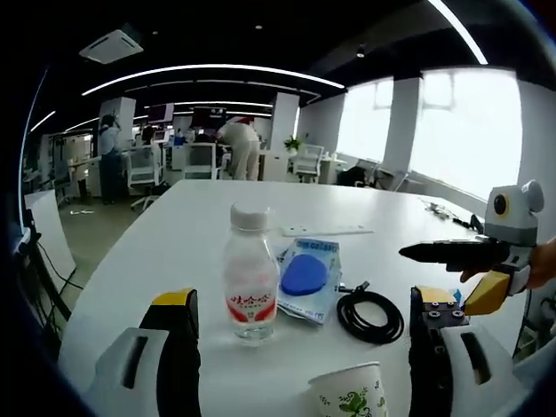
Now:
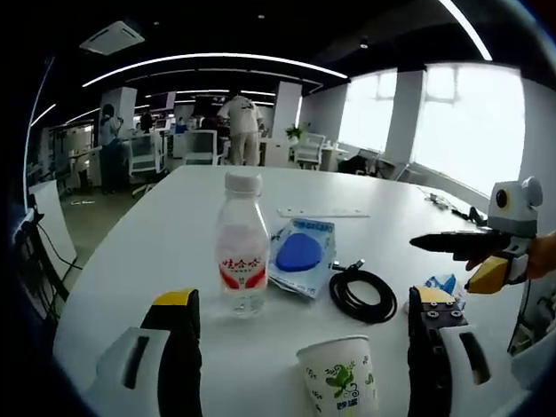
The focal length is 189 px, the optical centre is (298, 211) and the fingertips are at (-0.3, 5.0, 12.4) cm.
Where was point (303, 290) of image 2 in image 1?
[311, 316]
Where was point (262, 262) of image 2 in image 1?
[272, 297]
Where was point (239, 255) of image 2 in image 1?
[248, 291]
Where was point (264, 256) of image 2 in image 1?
[274, 292]
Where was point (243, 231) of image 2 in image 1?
[251, 263]
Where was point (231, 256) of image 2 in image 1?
[240, 293]
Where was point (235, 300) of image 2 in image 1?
[244, 331]
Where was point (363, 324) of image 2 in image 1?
[371, 345]
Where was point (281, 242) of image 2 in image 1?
[285, 265]
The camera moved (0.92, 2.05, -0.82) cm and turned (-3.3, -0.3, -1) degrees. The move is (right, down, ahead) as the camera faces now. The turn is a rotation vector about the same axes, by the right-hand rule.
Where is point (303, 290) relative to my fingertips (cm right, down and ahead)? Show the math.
Match in image 1: (311, 316)
Lens distortion: too large to triangulate
Depth ≈ 24.7 cm
Right of the camera ≈ 0.7 cm
Down from the camera ≈ 11.0 cm
From the fingertips = (right, down, depth) − fingertips = (0.7, 11.0, 24.7) − (-0.3, 5.0, 12.4) = (1.0, 6.0, 12.3) cm
Between the fingers? no
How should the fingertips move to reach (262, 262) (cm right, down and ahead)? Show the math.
Match in image 1: (272, 297)
Lens distortion: too large to triangulate
Depth ≈ 17.1 cm
Right of the camera ≈ -3.4 cm
Down from the camera ≈ 4.8 cm
From the fingertips = (right, down, depth) − fingertips = (-3.4, 4.8, 17.1) − (-0.3, 5.0, 12.4) = (-3.1, -0.2, 4.7) cm
Between the fingers? no
